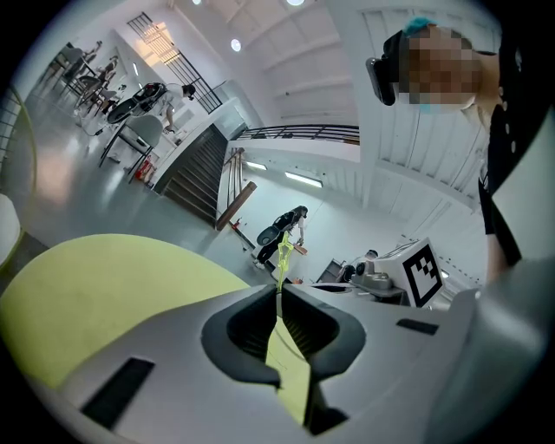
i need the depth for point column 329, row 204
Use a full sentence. The image puts point column 329, row 204 at a depth of 10.1 ft.
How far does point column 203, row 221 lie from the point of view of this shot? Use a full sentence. From where the picture was taken, point column 203, row 221 is about 7.7 ft away.
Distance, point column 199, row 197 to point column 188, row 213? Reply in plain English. Straight-line distance, point column 199, row 197 to point column 188, row 213: 1.7 ft.
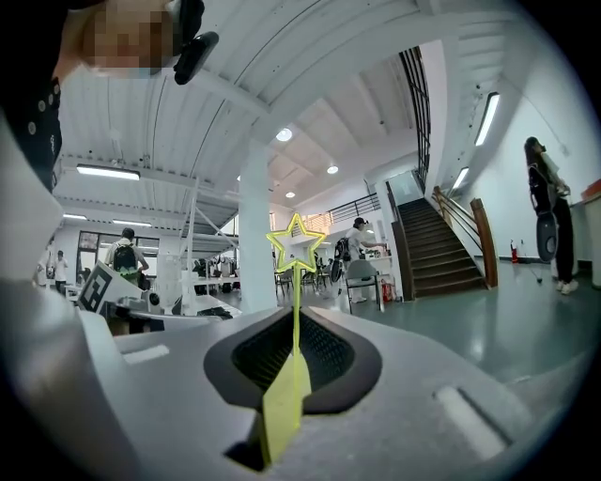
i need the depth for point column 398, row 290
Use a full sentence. The image puts point column 398, row 290 at a depth of 6.1 ft.
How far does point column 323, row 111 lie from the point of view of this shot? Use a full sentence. From where the picture was taken, point column 323, row 111 is about 13.6 ft away.
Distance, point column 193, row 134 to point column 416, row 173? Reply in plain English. Straight-line distance, point column 193, row 134 to point column 416, row 173: 23.5 ft.
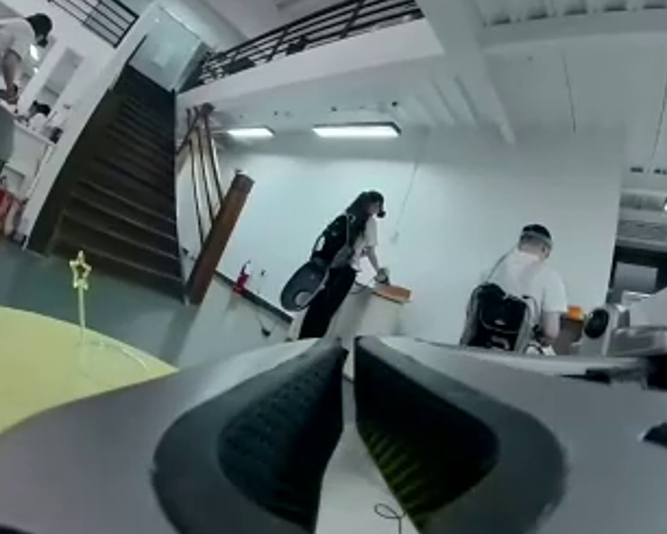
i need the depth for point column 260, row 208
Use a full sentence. The image puts point column 260, row 208 at a depth of 15.3 ft.
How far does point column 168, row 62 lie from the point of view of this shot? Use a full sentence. From where the picture was taken, point column 168, row 62 is about 20.5 ft away.
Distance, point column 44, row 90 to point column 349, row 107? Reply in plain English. Straight-line distance, point column 44, row 90 to point column 349, row 107: 17.4 ft.
